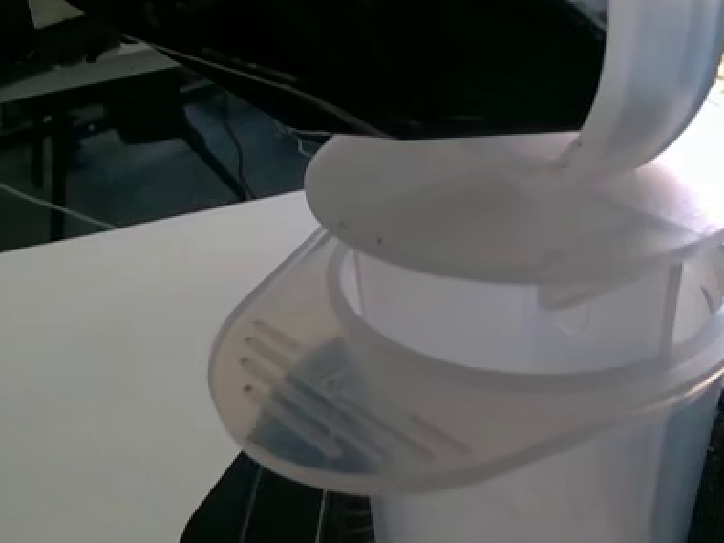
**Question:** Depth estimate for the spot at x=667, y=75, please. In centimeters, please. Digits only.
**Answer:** 6.1

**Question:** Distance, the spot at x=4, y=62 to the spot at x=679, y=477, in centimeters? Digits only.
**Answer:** 8.8

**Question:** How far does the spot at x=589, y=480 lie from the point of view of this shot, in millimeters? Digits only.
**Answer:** 61

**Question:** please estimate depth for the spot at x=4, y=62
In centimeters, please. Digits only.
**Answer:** 9.3

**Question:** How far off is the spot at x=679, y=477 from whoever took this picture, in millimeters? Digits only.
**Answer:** 66

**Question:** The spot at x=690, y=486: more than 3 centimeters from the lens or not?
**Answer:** Yes.

